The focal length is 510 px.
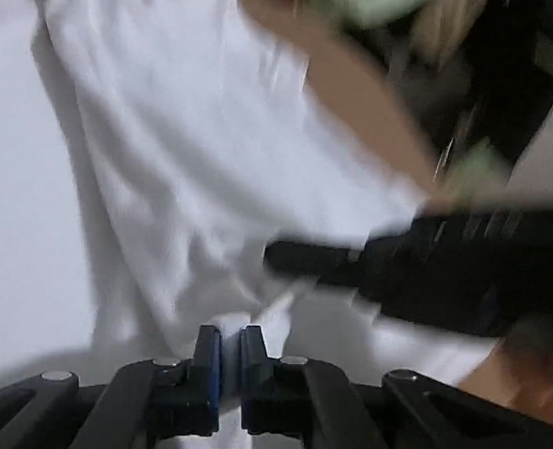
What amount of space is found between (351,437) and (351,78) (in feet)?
1.85

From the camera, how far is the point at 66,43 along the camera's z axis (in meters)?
0.26

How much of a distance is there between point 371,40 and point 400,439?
136.2 cm

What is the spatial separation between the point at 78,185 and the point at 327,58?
0.43m

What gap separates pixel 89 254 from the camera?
0.20 metres

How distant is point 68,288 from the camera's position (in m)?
0.19

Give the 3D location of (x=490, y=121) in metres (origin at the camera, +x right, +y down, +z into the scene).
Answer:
(0.769, -0.366, 1.675)

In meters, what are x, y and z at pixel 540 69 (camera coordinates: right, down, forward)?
(0.880, -0.508, 1.456)

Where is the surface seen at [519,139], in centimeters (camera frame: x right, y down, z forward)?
(87.2, -30.3, 164.6)

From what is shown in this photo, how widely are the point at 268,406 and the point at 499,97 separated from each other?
1754mm

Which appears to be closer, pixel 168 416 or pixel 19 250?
pixel 168 416

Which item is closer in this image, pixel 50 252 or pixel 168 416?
pixel 168 416

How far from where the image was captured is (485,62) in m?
1.51

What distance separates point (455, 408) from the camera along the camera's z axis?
0.09 m

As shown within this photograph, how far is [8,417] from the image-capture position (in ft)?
0.25

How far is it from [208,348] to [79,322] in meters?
0.09

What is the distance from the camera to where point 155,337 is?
19.6 centimetres

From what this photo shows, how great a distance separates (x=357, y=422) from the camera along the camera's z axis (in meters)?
0.08

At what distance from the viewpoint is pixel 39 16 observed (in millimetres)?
264

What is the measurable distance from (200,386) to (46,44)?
238 millimetres
